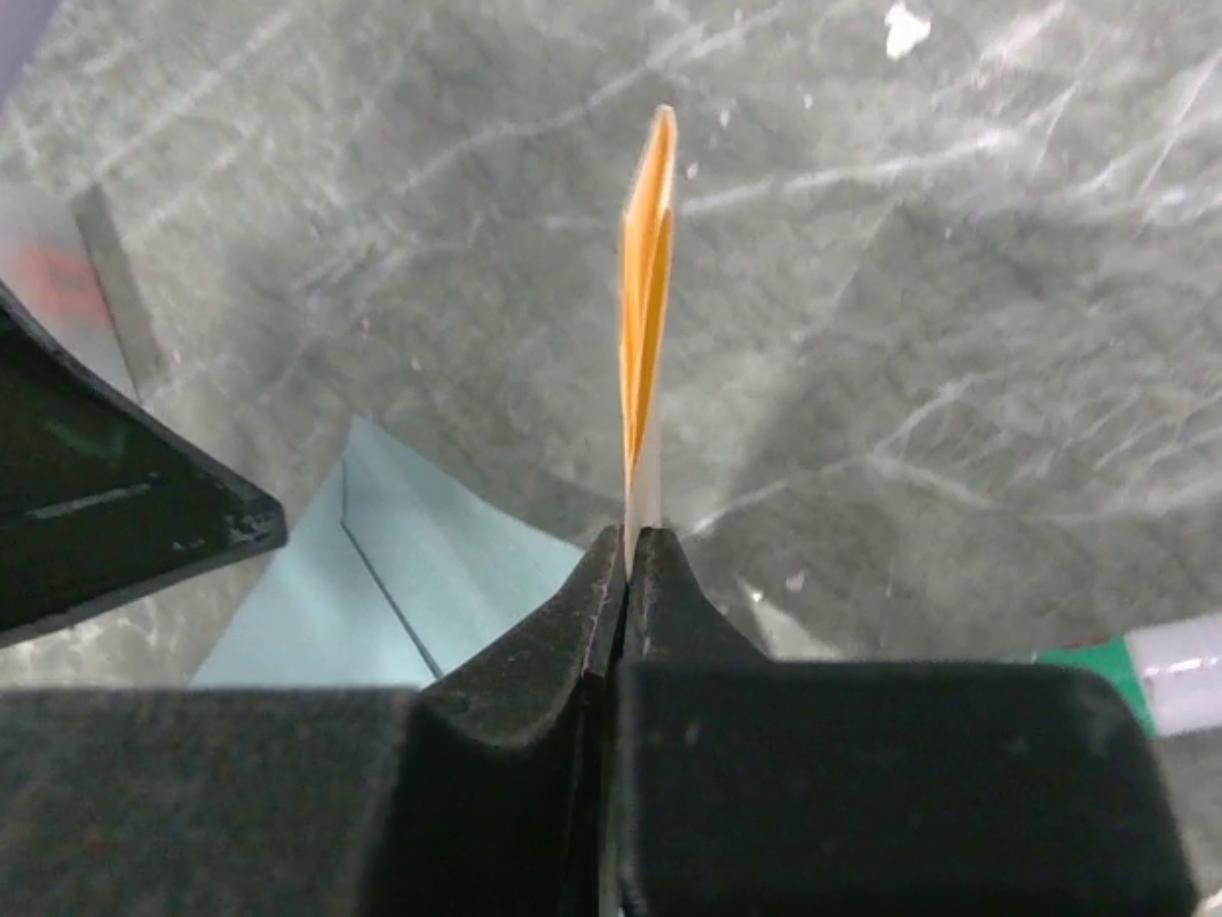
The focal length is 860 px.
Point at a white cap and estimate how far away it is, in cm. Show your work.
Location: (1183, 675)
Endpoints: (1194, 617), (1217, 727)
Size in pixels = √((1217 − 1194)² + (727 − 617)²) = 112 px
Actual size ≈ 2.0 cm
Distance = focal length × actual size ÷ size in pixels = 860 × 2.0 ÷ 112 = 15.4 cm
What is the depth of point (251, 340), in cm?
30.3
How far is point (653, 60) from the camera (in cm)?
23.8
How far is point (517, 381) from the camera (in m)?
0.25
